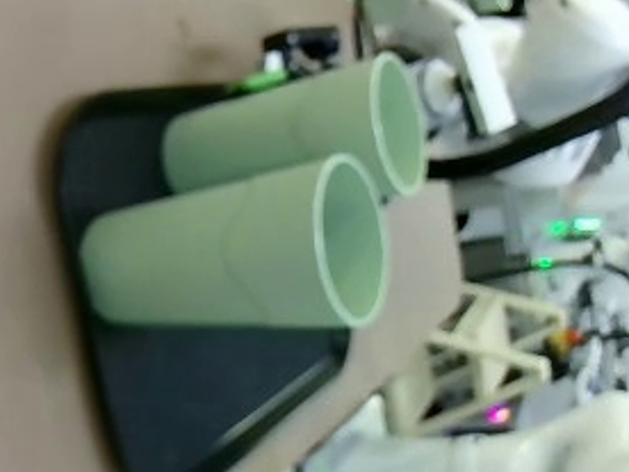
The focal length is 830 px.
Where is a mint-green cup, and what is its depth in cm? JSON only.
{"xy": [281, 249], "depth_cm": 39.0}
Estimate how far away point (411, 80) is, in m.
0.57
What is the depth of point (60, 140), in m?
0.47
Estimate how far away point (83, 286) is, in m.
0.47
